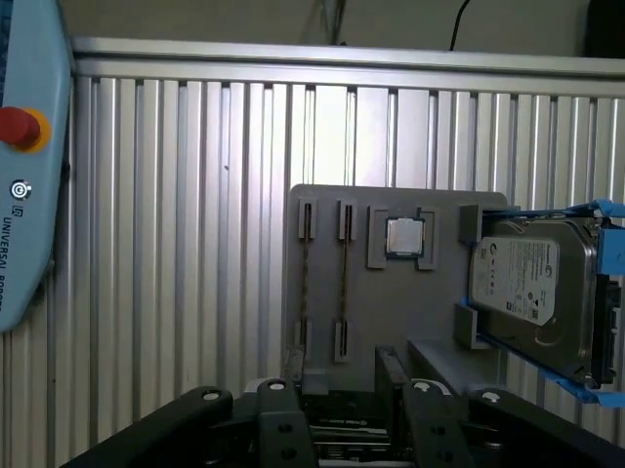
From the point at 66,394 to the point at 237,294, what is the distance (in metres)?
0.189

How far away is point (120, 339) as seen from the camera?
1.188 feet

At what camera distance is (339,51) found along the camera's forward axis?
0.359m

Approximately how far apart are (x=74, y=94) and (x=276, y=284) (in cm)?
25.7

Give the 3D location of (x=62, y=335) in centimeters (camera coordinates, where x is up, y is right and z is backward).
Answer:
(-9.2, -23.7, -36.0)

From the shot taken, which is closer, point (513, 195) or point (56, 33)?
point (56, 33)

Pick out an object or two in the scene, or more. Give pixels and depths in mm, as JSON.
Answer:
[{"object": "square chip", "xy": [402, 237], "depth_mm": 349}, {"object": "ram", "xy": [342, 283], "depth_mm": 360}, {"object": "gray tray", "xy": [391, 307], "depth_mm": 363}, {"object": "hard drive", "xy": [532, 283], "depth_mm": 269}]

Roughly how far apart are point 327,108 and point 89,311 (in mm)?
295

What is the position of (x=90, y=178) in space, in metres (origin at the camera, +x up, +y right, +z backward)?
(0.055, -0.207, -0.357)

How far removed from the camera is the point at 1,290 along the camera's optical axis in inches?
12.58

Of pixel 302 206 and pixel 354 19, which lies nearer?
pixel 302 206

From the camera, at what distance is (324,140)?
0.363 meters

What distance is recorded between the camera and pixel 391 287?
14.26 inches

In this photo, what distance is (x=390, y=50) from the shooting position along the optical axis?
361 mm

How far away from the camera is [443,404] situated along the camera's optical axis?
0.100m

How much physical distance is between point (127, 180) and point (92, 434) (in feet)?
0.804

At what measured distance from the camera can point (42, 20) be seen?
0.310 meters
